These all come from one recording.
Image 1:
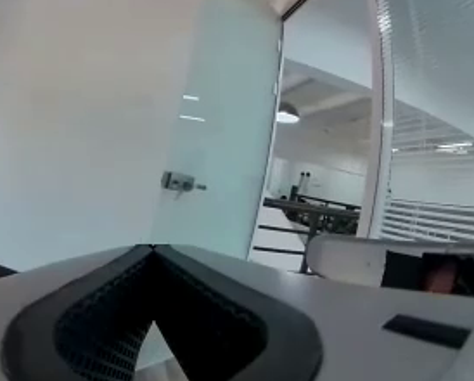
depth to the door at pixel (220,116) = 1.32 m
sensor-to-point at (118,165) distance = 1.55 m
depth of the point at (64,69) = 1.30 m
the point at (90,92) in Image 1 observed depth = 1.40 m
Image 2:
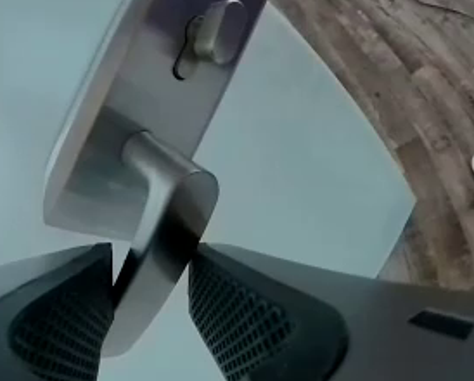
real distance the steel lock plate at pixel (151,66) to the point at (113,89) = 0.02 m
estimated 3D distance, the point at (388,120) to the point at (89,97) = 1.15 m
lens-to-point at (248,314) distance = 0.08 m
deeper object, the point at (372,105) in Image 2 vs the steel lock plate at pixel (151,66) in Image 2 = The point at (372,105) in Image 2
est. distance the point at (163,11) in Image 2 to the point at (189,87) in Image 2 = 0.04 m
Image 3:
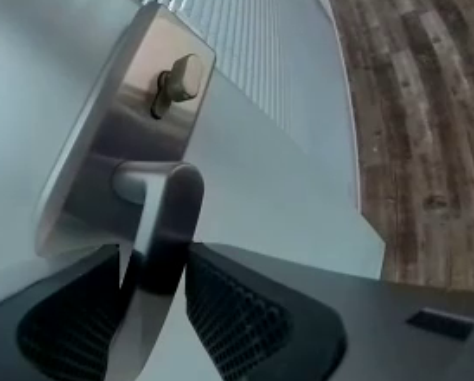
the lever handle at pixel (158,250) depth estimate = 0.09 m
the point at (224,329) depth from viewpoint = 0.09 m
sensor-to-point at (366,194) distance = 1.03 m
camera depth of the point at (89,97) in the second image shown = 0.10 m
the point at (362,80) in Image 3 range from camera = 1.16 m
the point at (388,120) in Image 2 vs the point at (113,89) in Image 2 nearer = The point at (113,89) in Image 2
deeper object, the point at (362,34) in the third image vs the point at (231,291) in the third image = The point at (362,34) in the third image
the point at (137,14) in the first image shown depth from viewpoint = 1.43 m
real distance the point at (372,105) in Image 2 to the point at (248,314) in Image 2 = 1.18 m
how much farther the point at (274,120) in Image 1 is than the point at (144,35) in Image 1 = 0.35 m
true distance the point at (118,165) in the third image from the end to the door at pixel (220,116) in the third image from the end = 0.75 m
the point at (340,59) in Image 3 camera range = 1.21 m
